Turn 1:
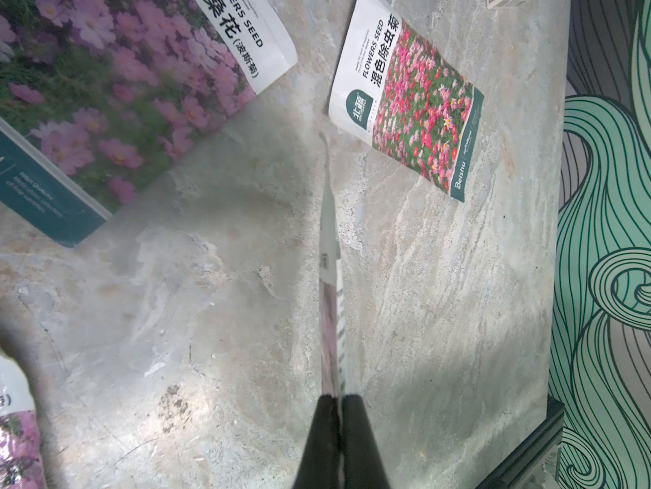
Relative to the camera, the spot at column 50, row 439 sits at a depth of 0.144 meters.
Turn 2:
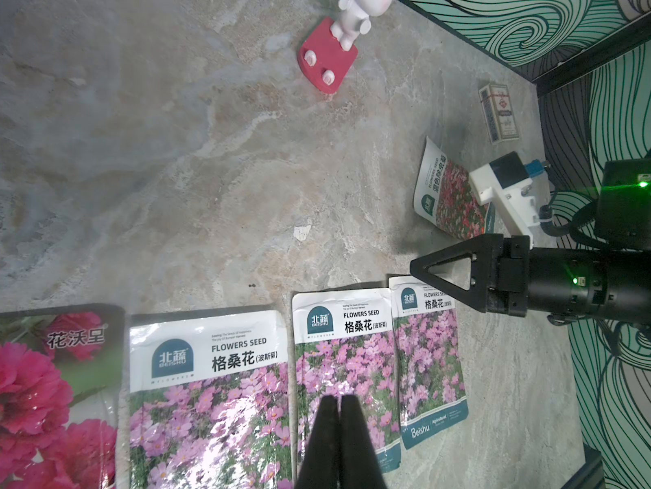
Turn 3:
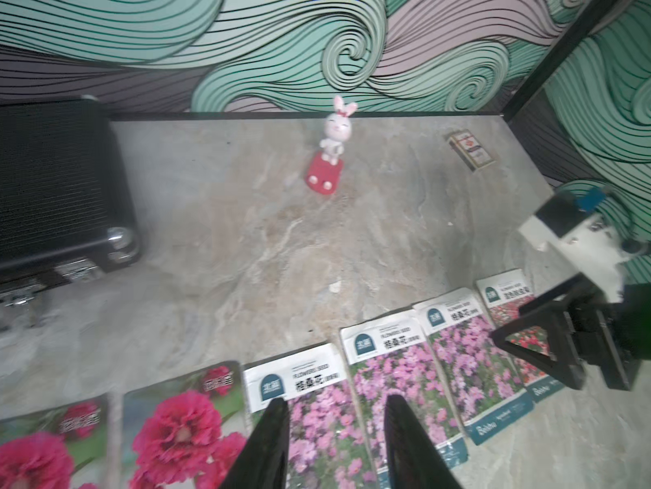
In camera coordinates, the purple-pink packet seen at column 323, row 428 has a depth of 0.293 meters.
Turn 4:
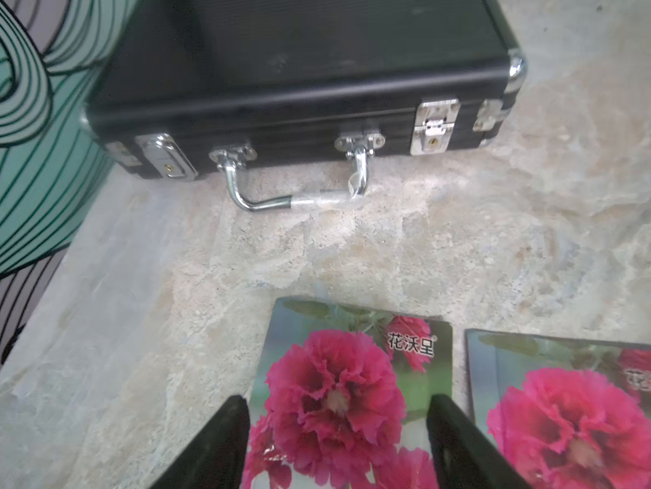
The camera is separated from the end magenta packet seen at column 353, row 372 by 0.157 meters.
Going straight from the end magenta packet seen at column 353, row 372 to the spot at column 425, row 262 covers 0.081 meters.
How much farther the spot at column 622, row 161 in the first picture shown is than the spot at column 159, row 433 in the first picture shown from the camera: 0.215 meters.
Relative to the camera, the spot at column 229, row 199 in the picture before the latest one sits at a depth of 0.402 meters.
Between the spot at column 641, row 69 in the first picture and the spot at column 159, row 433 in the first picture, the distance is 0.649 meters.
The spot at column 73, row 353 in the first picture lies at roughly 0.146 meters from the camera.
